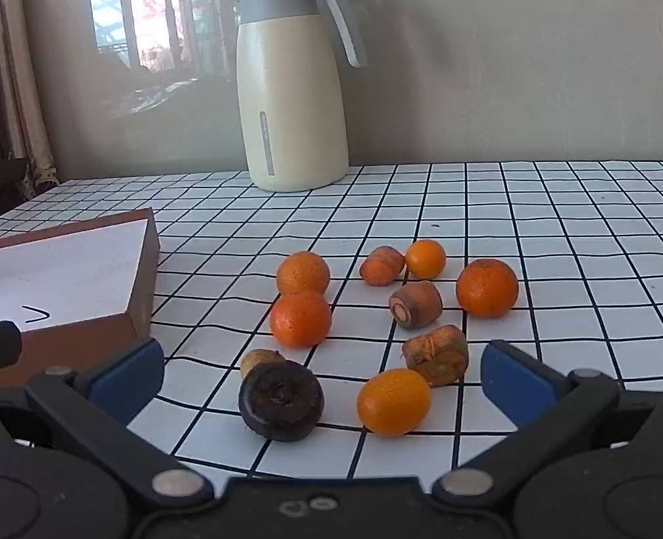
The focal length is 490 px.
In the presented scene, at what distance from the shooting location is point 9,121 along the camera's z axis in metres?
0.785

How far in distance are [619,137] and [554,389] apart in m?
0.656

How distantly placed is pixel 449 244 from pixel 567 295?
12.9 centimetres

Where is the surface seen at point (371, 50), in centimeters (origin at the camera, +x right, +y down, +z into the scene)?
(5.8, -30.6, 64.0)

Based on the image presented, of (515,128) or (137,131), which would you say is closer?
(515,128)

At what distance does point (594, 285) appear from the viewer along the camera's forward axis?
0.337m

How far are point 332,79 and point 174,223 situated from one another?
262mm

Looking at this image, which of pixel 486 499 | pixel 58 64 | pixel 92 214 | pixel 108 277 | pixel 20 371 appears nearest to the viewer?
pixel 486 499

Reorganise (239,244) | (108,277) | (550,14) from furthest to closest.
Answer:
(550,14) > (239,244) > (108,277)

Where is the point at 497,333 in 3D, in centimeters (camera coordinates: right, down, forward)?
(10.8, 4.3, 30.6)

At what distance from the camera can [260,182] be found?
0.627 metres

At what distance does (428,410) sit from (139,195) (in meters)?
0.586

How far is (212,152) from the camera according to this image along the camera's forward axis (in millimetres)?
774

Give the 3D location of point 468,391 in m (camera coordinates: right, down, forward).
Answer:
(0.076, 0.069, 0.263)

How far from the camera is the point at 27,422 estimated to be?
7.5cm

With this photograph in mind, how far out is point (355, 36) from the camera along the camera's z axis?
531 mm

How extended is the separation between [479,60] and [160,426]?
593 mm

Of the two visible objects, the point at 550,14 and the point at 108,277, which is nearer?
the point at 108,277

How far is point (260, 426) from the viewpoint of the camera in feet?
0.785

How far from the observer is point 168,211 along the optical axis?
0.606m

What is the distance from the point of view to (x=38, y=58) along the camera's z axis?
780mm

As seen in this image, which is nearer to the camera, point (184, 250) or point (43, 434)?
point (43, 434)

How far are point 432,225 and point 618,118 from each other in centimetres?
36.5
